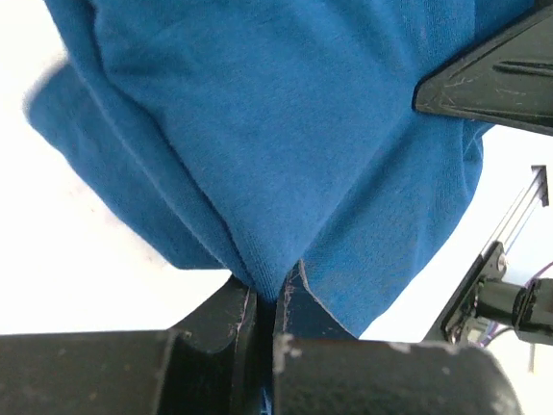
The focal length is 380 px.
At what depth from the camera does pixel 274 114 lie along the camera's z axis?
0.415 feet

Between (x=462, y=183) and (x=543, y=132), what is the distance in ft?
0.161

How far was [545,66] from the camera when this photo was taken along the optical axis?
0.481 ft

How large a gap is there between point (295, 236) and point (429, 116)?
9.9cm

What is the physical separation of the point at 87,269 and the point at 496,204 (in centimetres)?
58.8

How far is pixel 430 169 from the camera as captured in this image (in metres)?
0.184

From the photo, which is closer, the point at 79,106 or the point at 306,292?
the point at 306,292

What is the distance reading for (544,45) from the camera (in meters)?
0.144

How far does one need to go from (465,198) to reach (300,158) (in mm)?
118

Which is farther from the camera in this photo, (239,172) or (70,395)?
(239,172)

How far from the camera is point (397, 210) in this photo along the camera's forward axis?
175mm

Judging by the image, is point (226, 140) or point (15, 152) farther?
point (15, 152)

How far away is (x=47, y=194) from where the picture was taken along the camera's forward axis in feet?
0.689

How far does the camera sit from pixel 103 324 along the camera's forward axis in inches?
9.21

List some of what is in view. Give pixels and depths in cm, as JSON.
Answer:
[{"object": "blue t-shirt", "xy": [297, 130], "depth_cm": 13.2}]

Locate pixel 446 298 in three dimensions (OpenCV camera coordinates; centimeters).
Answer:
(23.6, 12.5, 51.2)

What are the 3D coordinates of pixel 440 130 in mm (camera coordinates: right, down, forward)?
(80, -37, 182)

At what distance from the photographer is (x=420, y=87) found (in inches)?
6.49
